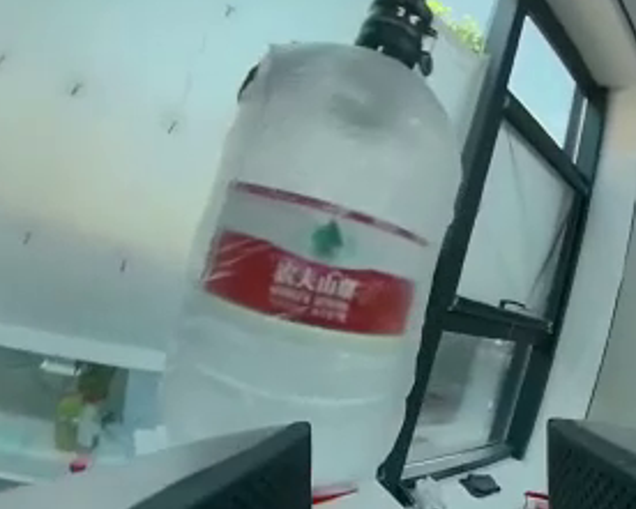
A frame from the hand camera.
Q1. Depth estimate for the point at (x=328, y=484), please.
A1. ~30.8 cm

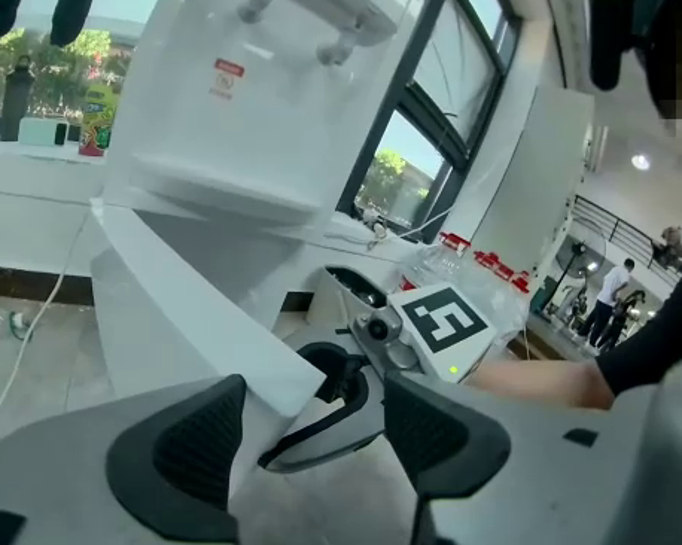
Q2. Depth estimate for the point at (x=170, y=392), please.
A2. ~5.8 cm

